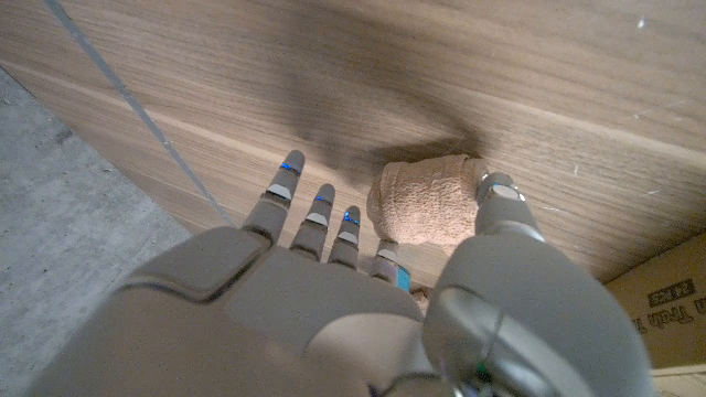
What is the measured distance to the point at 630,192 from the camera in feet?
0.469

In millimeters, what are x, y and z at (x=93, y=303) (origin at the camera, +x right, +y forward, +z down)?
(-532, 494, 180)

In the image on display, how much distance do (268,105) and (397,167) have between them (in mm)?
112

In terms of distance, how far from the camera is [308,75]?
15.9 cm

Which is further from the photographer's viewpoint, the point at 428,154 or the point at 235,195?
the point at 235,195

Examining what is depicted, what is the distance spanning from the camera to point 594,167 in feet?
0.455

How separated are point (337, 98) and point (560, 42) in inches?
4.59

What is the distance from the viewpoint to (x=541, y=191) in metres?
0.164

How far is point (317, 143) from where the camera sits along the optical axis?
207 millimetres

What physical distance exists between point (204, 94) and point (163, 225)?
1.737ft

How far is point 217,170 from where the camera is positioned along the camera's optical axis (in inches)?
12.30

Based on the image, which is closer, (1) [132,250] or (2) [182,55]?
(2) [182,55]

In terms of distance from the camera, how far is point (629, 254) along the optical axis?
0.179 metres

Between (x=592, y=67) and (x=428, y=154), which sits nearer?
(x=592, y=67)

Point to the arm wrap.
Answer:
(425, 203)

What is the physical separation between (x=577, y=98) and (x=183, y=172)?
433 millimetres

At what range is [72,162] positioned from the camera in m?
0.398

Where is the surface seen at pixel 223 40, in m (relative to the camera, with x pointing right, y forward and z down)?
(-0.088, 0.161, -0.101)
